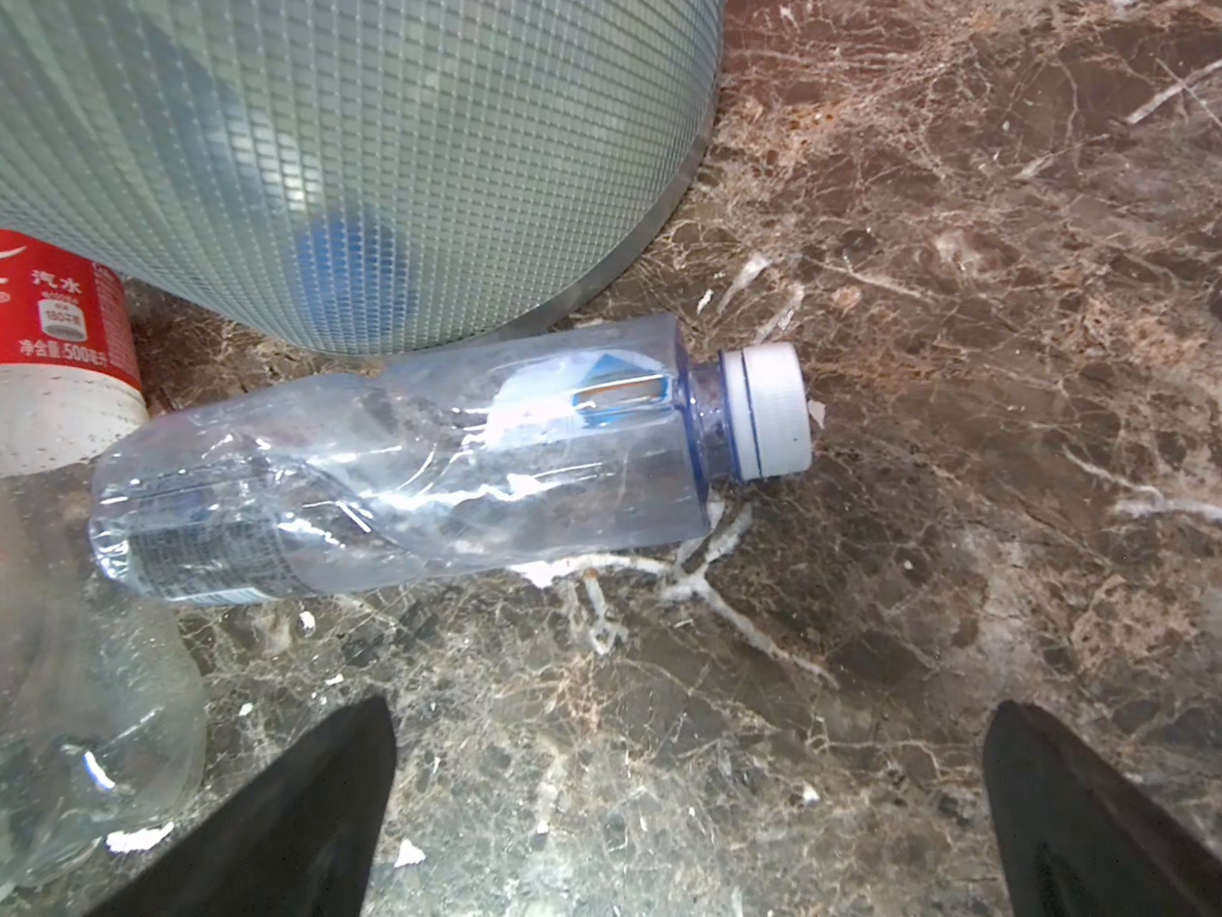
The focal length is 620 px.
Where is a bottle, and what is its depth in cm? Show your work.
Location: (548, 447)
Opposite edges: (93, 517), (806, 407)
Size in pixels = sqrt((806 - 93)**2 + (517 - 407)**2) = 721 px
Real size ~ 17.9 cm
Distance from the camera = focal length * real size / size in pixels = 620 * 17.9 / 721 = 15.4 cm
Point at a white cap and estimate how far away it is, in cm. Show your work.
Location: (761, 371)
Opposite edges: (757, 345), (779, 474)
Size in pixels = sqrt((779 - 757)**2 + (474 - 345)**2) = 131 px
Real size ~ 3.0 cm
Distance from the camera = focal length * real size / size in pixels = 620 * 3.0 / 131 = 14.2 cm
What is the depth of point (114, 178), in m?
0.10
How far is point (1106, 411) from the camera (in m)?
0.18
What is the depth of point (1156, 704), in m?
0.16
